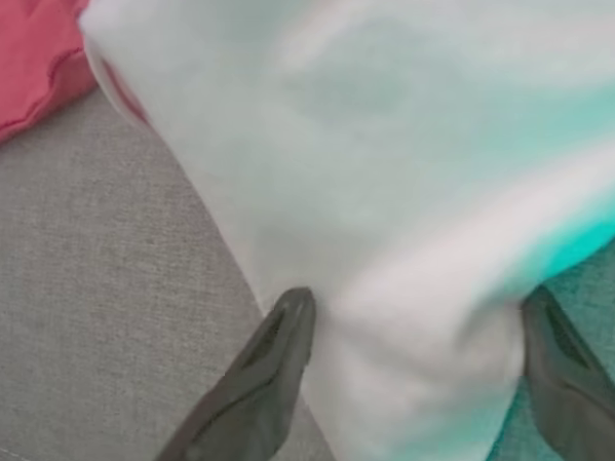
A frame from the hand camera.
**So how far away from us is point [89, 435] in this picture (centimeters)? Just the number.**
15.5

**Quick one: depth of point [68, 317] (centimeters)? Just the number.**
16.5

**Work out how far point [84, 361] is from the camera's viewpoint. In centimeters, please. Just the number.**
15.9

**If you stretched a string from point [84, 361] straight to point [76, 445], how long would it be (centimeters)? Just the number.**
2.5

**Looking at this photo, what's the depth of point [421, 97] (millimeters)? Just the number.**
91

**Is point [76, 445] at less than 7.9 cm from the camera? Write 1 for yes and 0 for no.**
0

